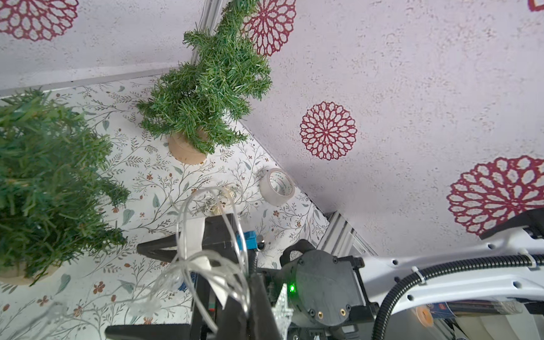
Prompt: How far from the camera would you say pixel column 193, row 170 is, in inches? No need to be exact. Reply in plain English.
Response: The distance from the camera to pixel column 193, row 170 is 21 inches.

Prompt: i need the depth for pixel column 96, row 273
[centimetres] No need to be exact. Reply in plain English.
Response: From the viewpoint of this photo, pixel column 96, row 273 is 33 centimetres away.

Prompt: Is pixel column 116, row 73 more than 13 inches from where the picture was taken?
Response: Yes.

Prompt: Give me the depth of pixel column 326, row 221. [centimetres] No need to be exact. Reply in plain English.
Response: The depth of pixel column 326, row 221 is 68 centimetres.

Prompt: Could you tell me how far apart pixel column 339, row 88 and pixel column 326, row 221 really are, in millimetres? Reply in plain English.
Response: The actual distance between pixel column 339, row 88 and pixel column 326, row 221 is close to 372 millimetres.

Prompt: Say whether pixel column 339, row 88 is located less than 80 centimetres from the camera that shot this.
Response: Yes.

